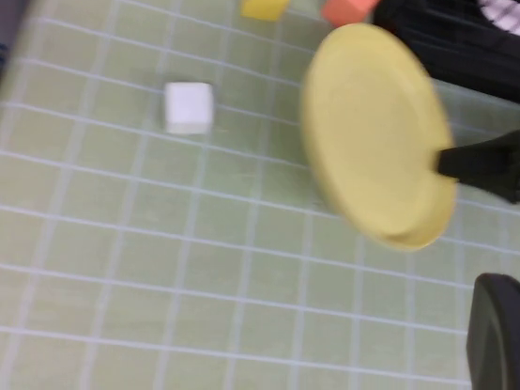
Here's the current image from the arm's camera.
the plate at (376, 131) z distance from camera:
49.5cm.
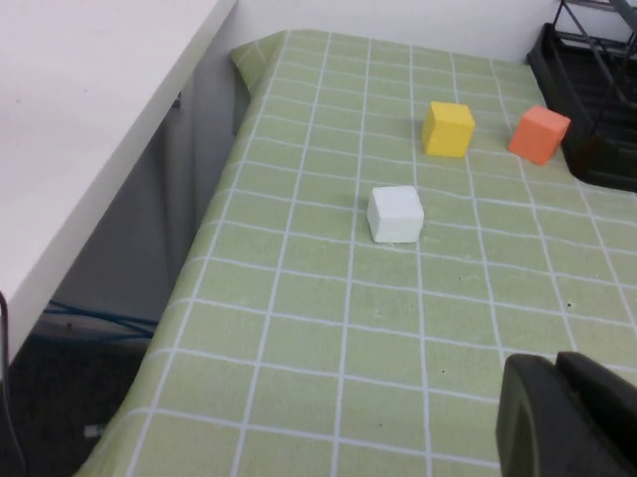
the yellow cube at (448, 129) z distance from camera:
54.9cm.
